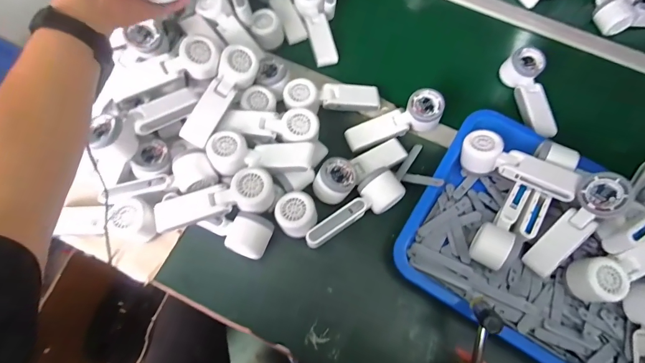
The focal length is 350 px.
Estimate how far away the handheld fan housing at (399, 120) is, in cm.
59.2
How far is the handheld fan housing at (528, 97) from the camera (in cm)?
62.7
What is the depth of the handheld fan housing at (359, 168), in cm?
55.8
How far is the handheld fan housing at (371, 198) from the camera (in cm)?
52.8
